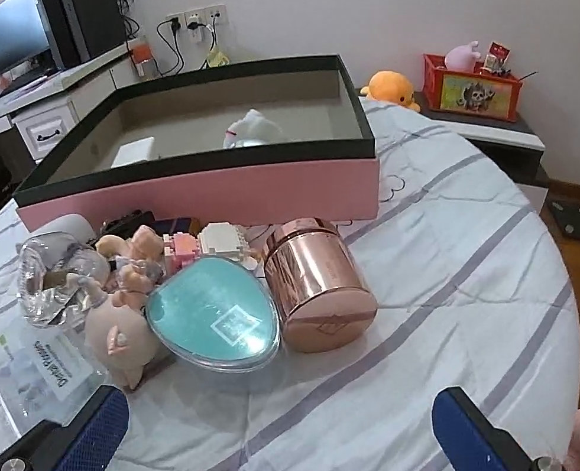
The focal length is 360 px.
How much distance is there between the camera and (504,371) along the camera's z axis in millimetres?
146

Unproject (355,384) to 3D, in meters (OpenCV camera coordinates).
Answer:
(0.030, 0.067, 0.154)

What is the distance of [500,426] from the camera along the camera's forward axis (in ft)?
0.413

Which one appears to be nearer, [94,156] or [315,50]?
[94,156]

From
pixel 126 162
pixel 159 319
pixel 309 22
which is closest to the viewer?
pixel 159 319

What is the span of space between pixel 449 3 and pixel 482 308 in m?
1.340

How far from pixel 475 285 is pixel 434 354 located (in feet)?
0.182

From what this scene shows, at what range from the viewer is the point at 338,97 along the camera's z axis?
0.406 m

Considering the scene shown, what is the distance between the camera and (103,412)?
0.083 metres

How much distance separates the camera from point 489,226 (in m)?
0.226

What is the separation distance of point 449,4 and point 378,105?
3.550 feet

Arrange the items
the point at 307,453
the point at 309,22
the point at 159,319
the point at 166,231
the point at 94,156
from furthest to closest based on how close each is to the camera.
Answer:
1. the point at 309,22
2. the point at 94,156
3. the point at 166,231
4. the point at 159,319
5. the point at 307,453

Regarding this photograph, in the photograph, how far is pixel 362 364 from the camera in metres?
0.161

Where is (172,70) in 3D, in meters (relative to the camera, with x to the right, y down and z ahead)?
(-0.483, -0.713, 1.378)

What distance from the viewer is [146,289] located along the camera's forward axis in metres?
0.169

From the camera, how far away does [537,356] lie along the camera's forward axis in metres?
0.150

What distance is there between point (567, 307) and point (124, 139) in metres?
0.463

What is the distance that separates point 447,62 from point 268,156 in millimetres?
1178

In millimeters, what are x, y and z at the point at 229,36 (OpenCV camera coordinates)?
(-226, -792, 1274)

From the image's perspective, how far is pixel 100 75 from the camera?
1072mm

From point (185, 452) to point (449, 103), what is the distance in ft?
4.155

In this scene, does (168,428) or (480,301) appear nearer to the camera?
(168,428)

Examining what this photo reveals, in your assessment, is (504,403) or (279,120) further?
(279,120)
